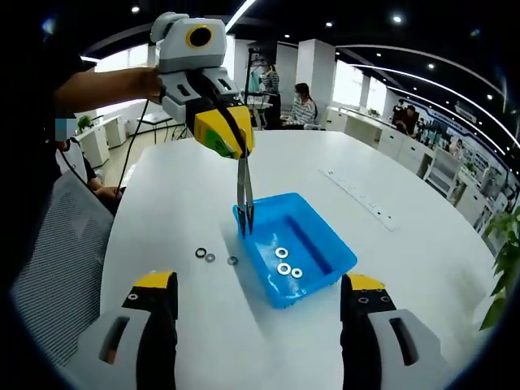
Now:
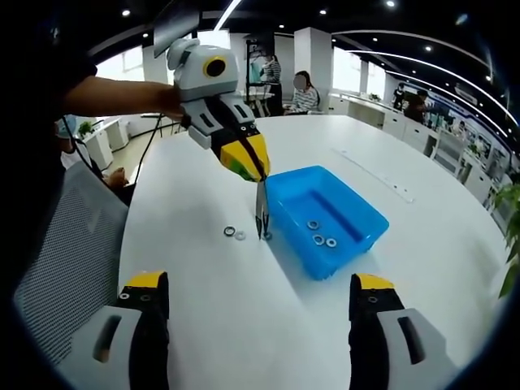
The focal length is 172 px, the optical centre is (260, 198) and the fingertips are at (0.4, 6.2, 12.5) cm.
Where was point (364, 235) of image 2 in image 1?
[332, 268]
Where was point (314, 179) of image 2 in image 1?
[289, 206]
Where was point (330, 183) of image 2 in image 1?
[304, 211]
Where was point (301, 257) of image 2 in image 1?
[264, 285]
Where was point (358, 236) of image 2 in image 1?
[327, 267]
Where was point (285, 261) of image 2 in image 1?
[250, 288]
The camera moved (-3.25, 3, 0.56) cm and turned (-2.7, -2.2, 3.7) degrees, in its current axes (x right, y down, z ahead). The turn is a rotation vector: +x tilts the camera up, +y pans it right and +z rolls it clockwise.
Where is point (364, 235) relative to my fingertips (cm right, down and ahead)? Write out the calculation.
Same point in image 1: (332, 268)
Lens distortion: too large to triangulate
Depth ≈ 22.3 cm
Right of the camera ≈ 15.7 cm
Down from the camera ≈ 5.5 cm
From the fingertips = (right, down, depth) - fingertips = (15.7, 5.5, 22.3) - (0.4, 6.2, 12.5) = (15.3, -0.7, 9.8) cm
Between the fingers? no
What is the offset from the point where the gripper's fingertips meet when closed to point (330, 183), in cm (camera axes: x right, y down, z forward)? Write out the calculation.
Same point in image 1: (304, 211)
Lens distortion: too large to triangulate
Depth ≈ 28.0 cm
Right of the camera ≈ 12.0 cm
Down from the camera ≈ -2.7 cm
From the fingertips = (right, down, depth) - fingertips = (12.0, -2.7, 28.0) - (0.4, 6.2, 12.5) = (11.6, -8.9, 15.5) cm
Between the fingers? no
